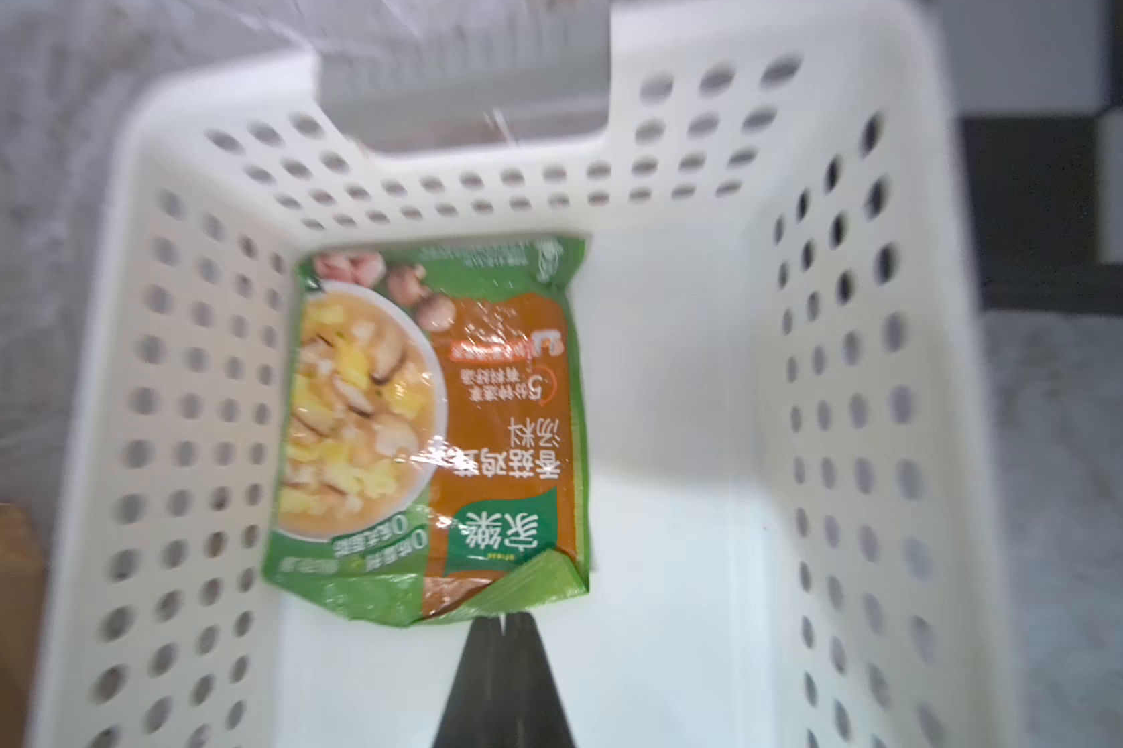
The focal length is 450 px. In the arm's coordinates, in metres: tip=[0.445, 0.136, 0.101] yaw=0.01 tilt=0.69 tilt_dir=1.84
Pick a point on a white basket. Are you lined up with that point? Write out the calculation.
White basket: pixel (784, 642)
Going straight down, the gripper lands at: (546, 574)
Gap right in the image: about 0.077 m
Gap up in the image: about -0.019 m
Image right, in the arm's axes = (cos(yaw), sin(yaw)) = (cos(0.01), sin(0.01)) = (1.000, 0.010)
Image up, in the arm's axes = (-sin(yaw), cos(yaw)) = (-0.010, 1.000)
Move = gap right * image right + gap up * image up = 0.077 * (1.000, 0.010) + (-0.019) * (-0.010, 1.000) = (0.077, -0.018) m
Goal = tip + move = (0.445, 0.136) + (0.077, -0.018) = (0.522, 0.118) m
Distance to move = sqrt(0.077^2 + (-0.018)^2) = 0.079 m
Lined up (within 0.02 m)? 0.079 >= 0.02, so no
